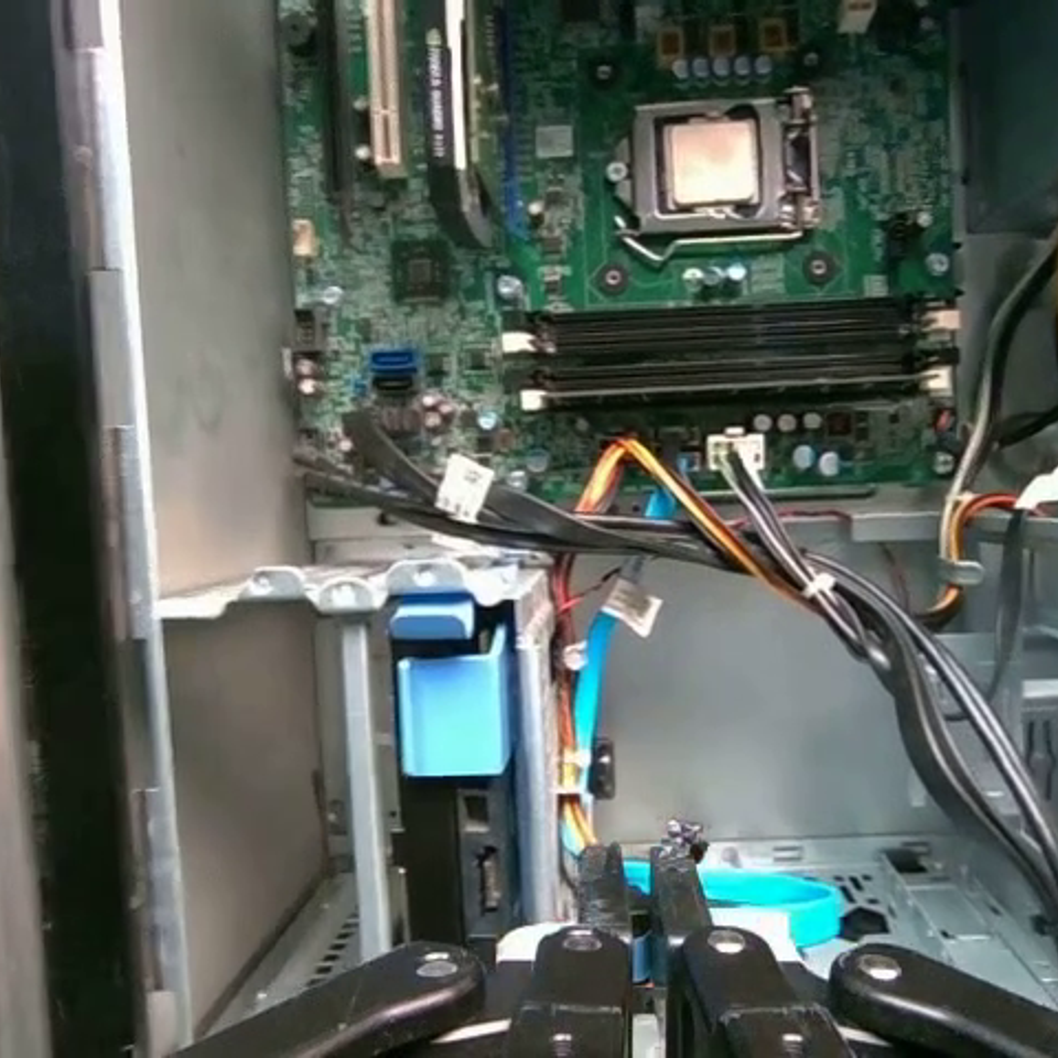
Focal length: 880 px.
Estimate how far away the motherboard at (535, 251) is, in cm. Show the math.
True size ~ 24.2 cm
Edge pixels: (292, 251), (953, 251)
Size in pixels = 953 - 292 = 661 px
Distance from the camera = focal length * true size / size in pixels = 880 * 24.2 / 661 = 32.2 cm
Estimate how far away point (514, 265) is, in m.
0.322
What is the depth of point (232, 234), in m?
0.283
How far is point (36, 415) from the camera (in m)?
0.172
